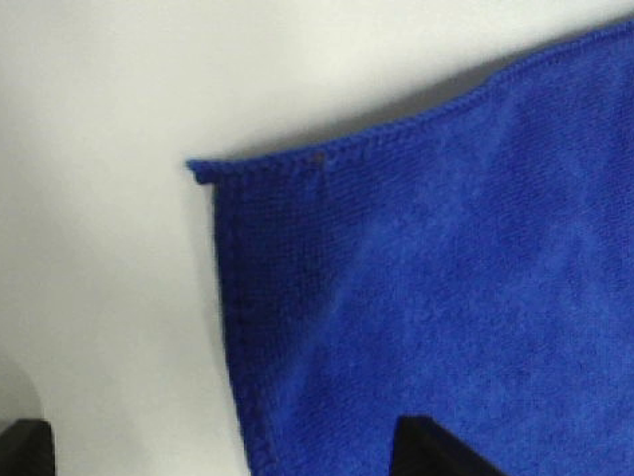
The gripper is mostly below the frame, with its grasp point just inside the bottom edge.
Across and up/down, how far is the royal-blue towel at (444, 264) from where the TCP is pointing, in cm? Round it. Move 5 cm to the right and 2 cm up.
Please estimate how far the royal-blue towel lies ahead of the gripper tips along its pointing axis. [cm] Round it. Roughly 5 cm.
